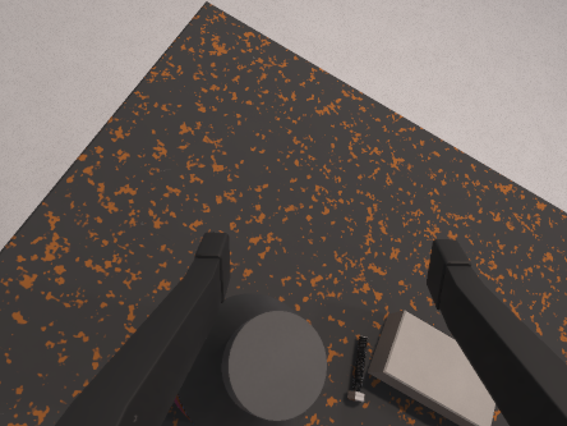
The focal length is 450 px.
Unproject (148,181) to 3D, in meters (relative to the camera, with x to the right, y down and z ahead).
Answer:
(-0.084, -0.021, 0.278)

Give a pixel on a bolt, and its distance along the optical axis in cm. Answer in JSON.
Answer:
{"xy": [359, 371], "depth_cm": 26.9}

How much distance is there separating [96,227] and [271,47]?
184 millimetres

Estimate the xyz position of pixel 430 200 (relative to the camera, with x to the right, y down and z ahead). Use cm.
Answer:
(11.1, -1.0, 33.2)

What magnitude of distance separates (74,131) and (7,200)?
0.19 meters

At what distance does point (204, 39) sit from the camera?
323 millimetres

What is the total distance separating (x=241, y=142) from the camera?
0.998 feet

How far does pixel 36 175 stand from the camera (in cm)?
91.6

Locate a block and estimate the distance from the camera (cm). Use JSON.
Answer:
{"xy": [432, 371], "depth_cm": 26.5}

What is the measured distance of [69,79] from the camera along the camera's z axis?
1.00 meters

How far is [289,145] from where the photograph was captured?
31.4cm

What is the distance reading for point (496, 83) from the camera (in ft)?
4.54

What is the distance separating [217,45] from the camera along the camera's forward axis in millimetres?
325

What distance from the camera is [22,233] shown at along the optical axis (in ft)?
0.82
